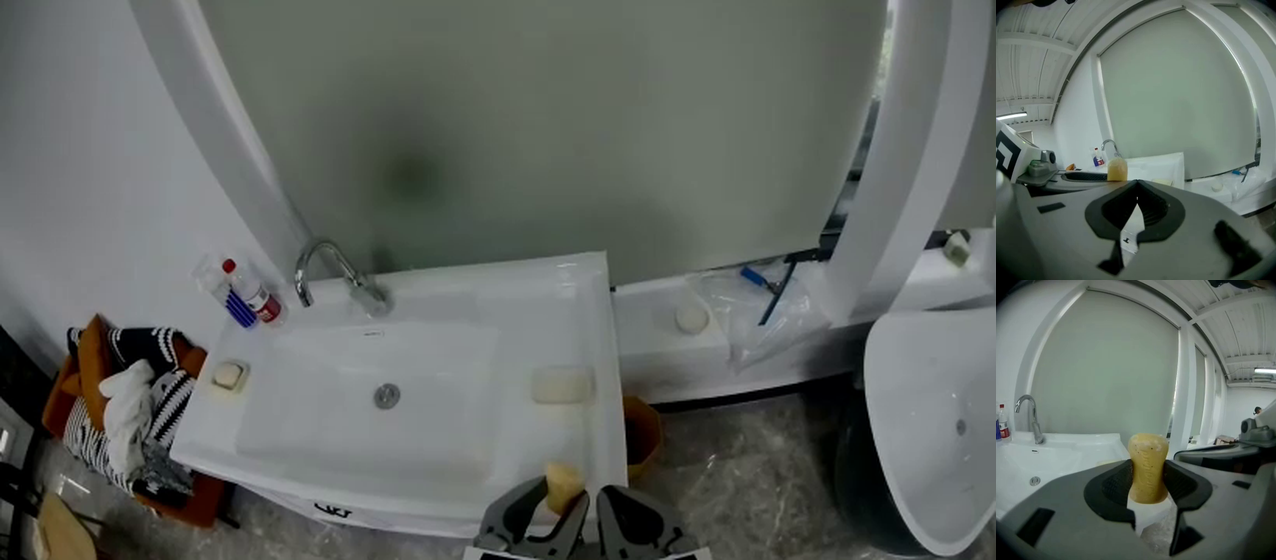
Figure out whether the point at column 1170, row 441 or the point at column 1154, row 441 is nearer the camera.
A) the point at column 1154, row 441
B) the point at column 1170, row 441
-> A
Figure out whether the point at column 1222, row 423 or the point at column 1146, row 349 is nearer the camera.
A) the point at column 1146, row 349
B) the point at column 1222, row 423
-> A
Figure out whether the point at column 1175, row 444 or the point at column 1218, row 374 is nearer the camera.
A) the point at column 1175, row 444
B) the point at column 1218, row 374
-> A
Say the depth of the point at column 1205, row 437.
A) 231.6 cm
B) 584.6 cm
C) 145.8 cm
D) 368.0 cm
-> C
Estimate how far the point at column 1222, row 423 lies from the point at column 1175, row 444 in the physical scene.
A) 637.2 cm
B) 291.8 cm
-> B
